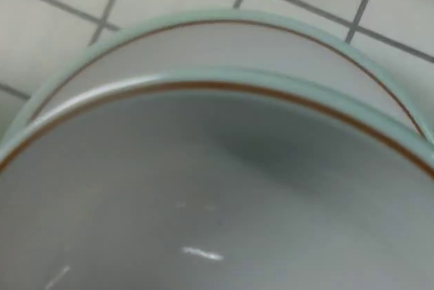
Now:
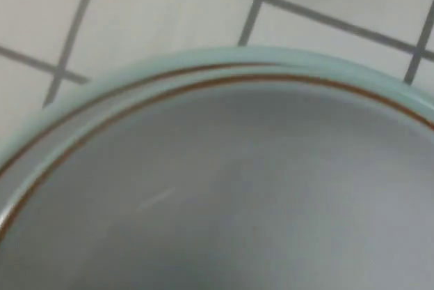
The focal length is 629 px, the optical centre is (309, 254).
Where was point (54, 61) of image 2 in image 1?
[99, 15]
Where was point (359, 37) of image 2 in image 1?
[314, 13]
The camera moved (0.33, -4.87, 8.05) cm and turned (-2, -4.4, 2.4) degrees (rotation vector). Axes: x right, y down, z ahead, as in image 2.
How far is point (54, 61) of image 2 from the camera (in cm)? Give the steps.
Match in image 1: (99, 15)
Lens distortion: small
Without the rotation = (99, 15) rotated by (2, 4.4, -2.4) degrees = (139, 3)
Disparity in x = 139 - 54 = 85 px
Pixels from centre = 139 - 309 = -170 px
Depth = (focal length * move right - pixels from centre * move ahead) / disparity = (629 * 0.33 - (-170) * 8.05) / 85 = (207.57 - (-1368.5)) / 85 = 1576.07 / 85 = 18.5 cm
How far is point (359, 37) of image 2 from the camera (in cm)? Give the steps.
Match in image 1: (314, 13)
Lens distortion: small
Without the rotation = (314, 13) rotated by (2, 4.4, -2.4) degrees = (352, -14)
Disparity in y = -14 - 37 = -51 px
Pixels from centre = -14 - 254 = -268 px
Depth = (focal length * move down - pixels from centre * move ahead) / disparity = (629 * (-4.87) - (-268) * 8.05) / (-51) = (-3063.23 - (-2157.4)) / (-51) = -905.83 / (-51) = 17.8 cm
